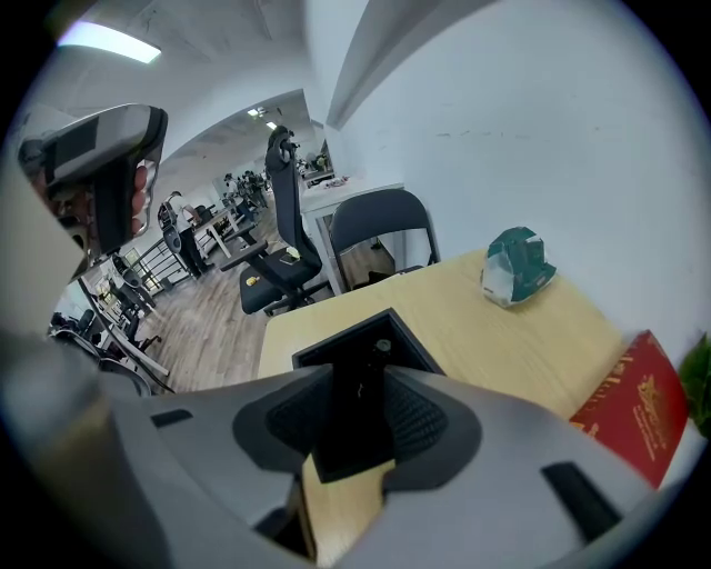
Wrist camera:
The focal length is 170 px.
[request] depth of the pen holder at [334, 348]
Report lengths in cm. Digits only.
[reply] 12.1
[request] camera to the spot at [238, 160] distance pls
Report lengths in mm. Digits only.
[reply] 3606
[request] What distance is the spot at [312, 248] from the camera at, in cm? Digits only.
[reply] 102.9
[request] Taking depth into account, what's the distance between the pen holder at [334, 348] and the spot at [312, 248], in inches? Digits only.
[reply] 38.8
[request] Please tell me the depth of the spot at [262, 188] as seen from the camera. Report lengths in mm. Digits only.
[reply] 3813
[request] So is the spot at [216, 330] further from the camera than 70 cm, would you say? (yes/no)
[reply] yes
